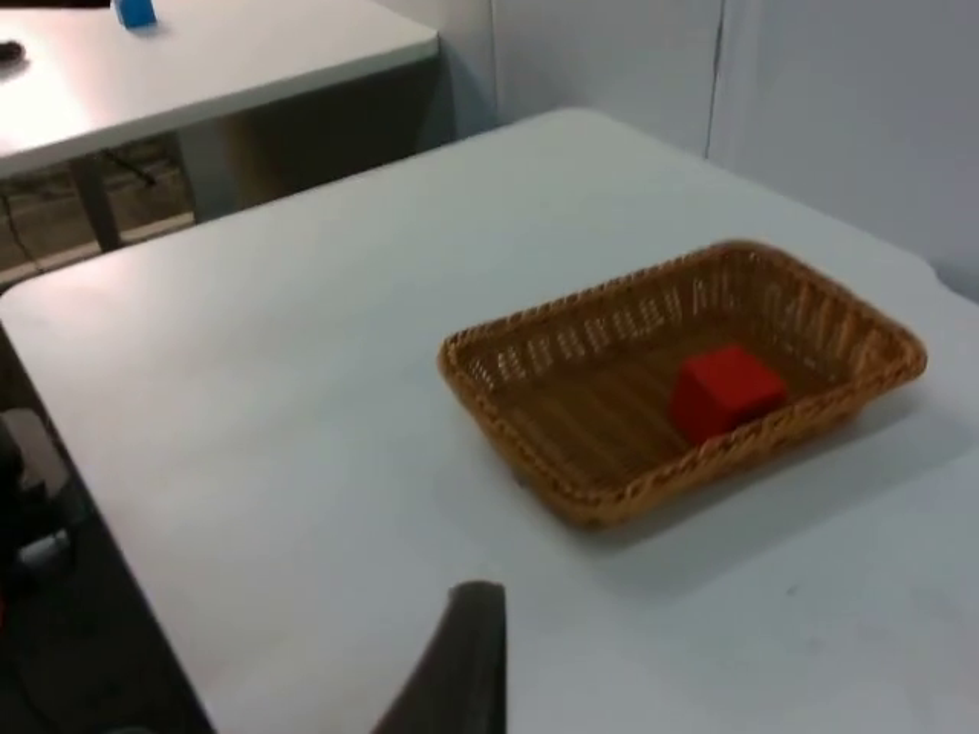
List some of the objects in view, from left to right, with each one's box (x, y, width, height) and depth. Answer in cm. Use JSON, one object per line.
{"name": "black object", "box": [69, 156, 55, 96], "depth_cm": 227.0}
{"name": "brown wicker basket", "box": [439, 242, 488, 286], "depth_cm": 67.6}
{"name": "red cube", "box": [668, 344, 118, 99], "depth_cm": 58.7}

